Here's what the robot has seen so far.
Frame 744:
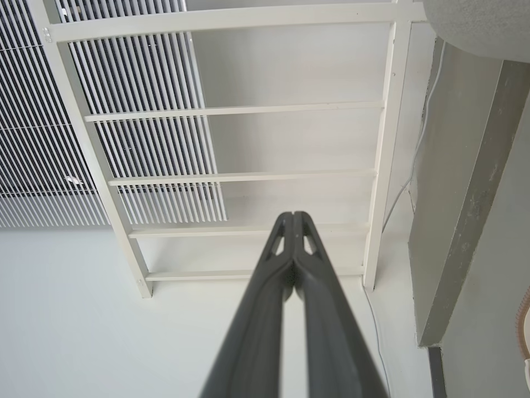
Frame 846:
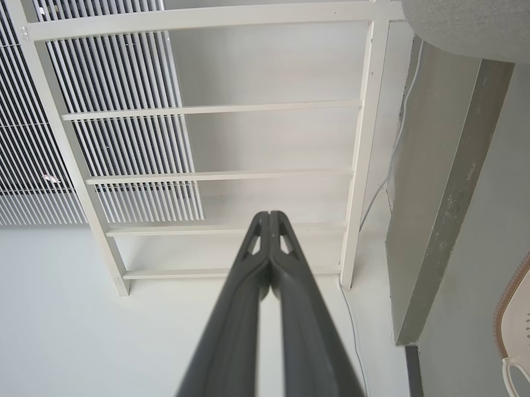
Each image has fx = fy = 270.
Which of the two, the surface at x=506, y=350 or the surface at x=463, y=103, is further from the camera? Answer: the surface at x=463, y=103
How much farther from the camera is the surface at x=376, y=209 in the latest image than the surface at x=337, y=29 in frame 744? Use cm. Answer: 26.1 cm
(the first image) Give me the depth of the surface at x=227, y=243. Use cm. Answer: approx. 106.5 cm
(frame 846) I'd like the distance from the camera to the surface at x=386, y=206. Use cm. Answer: approx. 104.8 cm
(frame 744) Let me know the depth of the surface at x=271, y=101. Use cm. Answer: approx. 92.0 cm
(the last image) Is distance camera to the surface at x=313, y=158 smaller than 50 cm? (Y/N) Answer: N
